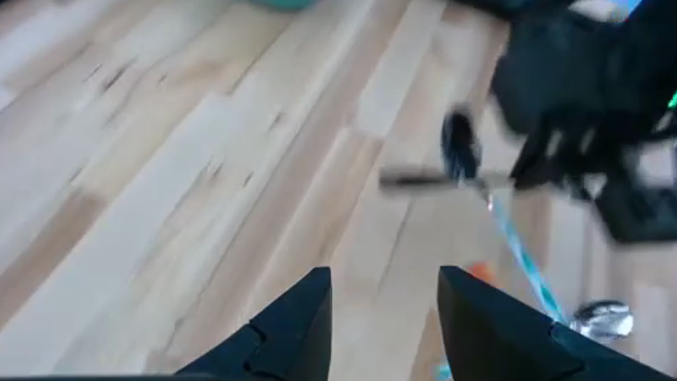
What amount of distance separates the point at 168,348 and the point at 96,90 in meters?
0.252

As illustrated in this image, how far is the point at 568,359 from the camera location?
61mm

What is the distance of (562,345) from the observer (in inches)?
2.54

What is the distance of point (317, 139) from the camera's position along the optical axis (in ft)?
1.415

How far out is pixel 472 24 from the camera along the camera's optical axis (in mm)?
596

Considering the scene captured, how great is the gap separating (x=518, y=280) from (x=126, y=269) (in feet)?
1.036

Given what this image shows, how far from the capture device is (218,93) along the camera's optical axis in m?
0.441

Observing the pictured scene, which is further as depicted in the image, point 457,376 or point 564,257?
point 564,257

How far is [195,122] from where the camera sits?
41.6cm

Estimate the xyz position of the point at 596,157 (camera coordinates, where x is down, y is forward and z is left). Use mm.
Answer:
(-21, 281, -163)

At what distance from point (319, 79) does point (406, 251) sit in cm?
21.1

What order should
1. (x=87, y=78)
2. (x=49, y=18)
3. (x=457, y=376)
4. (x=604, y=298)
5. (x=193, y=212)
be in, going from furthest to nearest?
(x=49, y=18), (x=87, y=78), (x=604, y=298), (x=193, y=212), (x=457, y=376)

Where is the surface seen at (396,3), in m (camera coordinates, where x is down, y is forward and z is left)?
(-0.242, 0.589, -0.076)

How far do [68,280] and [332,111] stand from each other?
0.273 m

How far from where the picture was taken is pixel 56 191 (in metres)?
0.350

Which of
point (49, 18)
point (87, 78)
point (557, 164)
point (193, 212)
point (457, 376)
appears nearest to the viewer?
point (457, 376)

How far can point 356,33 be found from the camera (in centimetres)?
53.7

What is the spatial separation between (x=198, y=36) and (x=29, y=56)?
0.511ft

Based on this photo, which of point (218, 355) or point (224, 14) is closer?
point (218, 355)

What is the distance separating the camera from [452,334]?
94 millimetres

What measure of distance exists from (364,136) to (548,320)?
379mm

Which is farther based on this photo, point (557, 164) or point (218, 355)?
point (557, 164)

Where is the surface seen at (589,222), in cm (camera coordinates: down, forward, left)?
(3.2, 43.7, -24.8)
